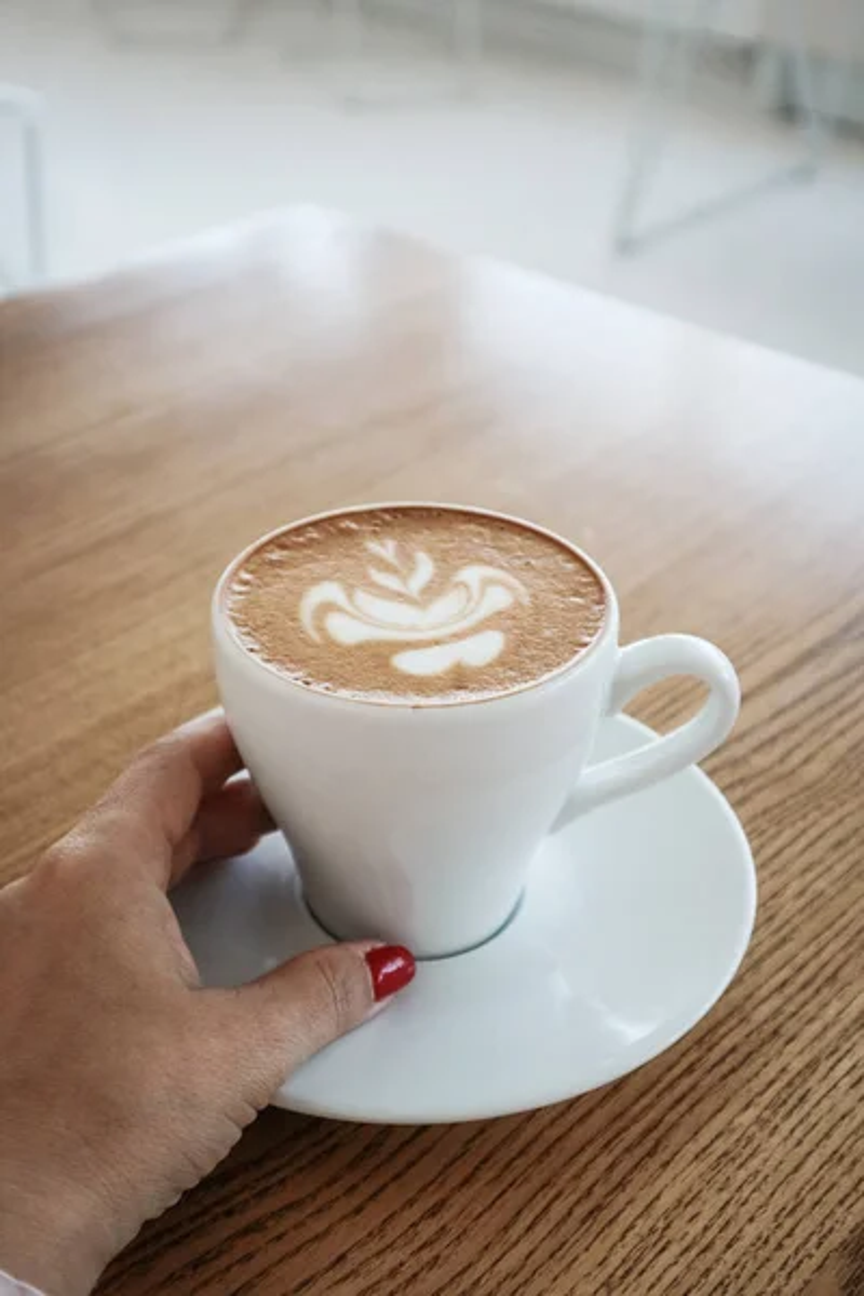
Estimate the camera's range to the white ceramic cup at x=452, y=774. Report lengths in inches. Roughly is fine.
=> 20
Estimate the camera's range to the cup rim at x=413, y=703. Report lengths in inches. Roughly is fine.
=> 20
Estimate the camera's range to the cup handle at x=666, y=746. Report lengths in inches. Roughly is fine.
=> 21
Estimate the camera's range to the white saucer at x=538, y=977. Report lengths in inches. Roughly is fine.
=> 21
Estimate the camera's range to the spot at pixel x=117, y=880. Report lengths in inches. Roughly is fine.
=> 20
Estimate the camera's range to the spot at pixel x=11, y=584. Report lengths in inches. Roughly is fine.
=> 27
